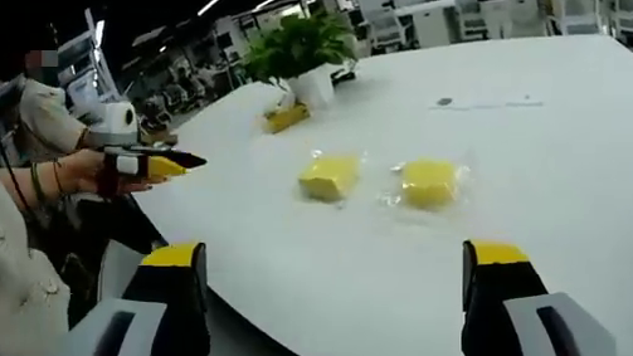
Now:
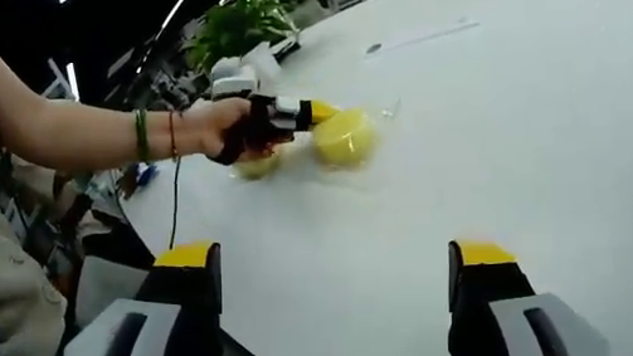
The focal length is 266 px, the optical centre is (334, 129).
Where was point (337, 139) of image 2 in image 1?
[428, 184]
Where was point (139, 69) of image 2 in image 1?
[162, 48]
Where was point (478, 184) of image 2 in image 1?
[546, 239]
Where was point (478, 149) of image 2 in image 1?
[545, 212]
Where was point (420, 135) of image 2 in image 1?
[498, 193]
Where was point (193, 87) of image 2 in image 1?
[211, 81]
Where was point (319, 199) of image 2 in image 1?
[404, 234]
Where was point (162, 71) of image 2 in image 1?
[185, 56]
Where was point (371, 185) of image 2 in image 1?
[458, 229]
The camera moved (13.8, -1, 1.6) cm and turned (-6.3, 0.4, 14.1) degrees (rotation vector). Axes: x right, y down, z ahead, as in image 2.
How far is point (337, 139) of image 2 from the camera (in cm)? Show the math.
Match in image 1: (428, 184)
Lens distortion: too large to triangulate
Depth by eye: about 33.4 cm
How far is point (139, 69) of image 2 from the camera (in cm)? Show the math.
Match in image 1: (162, 48)
Lens distortion: too large to triangulate
Depth by eye: about 470.5 cm
